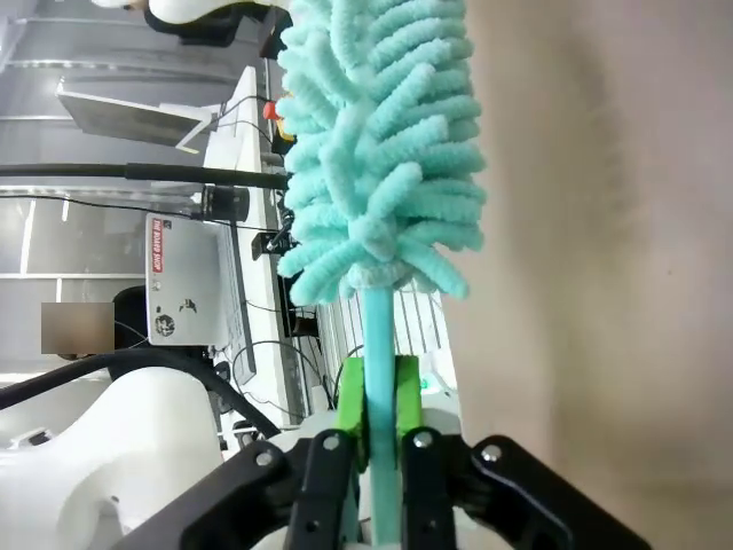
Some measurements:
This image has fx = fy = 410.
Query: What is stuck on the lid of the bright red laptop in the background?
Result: The laptop is silver-grey rather than bright red, and its lid has a few stickers on it.
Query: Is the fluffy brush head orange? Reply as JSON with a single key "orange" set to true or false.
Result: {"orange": false}
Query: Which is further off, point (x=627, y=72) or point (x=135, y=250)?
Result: point (x=135, y=250)
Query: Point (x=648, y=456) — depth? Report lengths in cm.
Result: 17.9
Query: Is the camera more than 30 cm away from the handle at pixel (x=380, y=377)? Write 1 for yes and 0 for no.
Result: 0
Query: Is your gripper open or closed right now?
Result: Closed around an object
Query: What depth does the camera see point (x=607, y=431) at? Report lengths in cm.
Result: 20.4
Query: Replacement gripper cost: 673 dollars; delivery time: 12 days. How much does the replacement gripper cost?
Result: The replacement gripper costs 673 dollars.
